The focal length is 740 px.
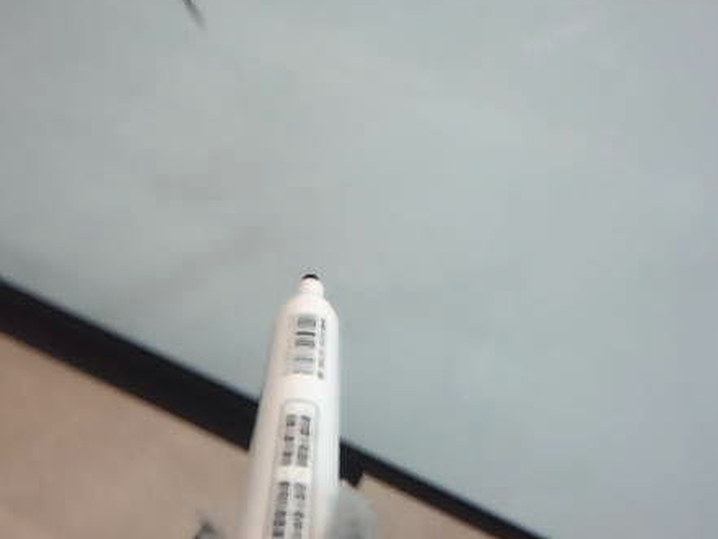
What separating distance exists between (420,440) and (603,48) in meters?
0.221

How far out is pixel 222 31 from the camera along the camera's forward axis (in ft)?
1.117

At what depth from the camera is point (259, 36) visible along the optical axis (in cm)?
33.5

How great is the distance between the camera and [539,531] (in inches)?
15.79

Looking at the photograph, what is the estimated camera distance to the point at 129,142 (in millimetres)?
386

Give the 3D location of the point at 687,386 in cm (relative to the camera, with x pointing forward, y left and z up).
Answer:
(33.5, -14.6, -5.2)

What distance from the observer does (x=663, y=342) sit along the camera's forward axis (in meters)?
0.330

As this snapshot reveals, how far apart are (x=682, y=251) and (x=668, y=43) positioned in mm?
85

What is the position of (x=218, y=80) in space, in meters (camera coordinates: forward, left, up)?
(0.352, 0.067, 0.091)

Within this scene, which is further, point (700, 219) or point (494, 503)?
point (494, 503)

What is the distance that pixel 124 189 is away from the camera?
1.314ft

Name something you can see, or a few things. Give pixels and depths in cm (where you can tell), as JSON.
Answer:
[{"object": "whiteboard", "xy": [551, 188], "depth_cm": 31.7}, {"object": "pen", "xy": [292, 466]}]

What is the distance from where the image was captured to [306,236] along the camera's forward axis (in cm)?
37.1

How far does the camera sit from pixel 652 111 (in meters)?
0.290

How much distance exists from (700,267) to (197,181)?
24.0cm

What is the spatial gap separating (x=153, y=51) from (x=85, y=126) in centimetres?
6.4
